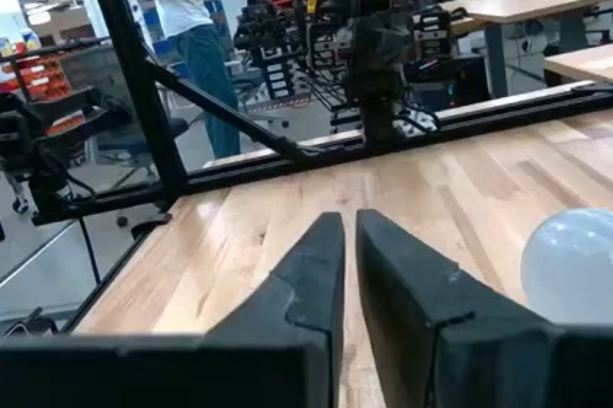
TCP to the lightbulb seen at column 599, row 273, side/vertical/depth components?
right: 0.158 meters; down: 0.102 meters; forward: 0.134 meters

